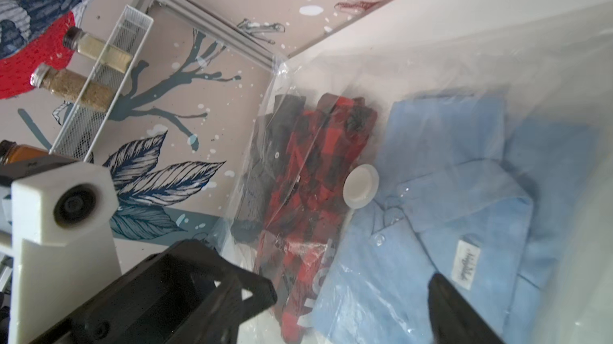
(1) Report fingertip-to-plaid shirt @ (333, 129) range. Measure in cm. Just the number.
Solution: 33.1
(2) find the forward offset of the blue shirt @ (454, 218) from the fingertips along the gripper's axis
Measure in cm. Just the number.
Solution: 12.4
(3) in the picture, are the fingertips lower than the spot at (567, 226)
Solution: yes
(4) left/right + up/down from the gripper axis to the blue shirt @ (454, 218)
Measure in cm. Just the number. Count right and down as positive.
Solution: 11.1, 8.4
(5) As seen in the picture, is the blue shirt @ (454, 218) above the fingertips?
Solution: yes
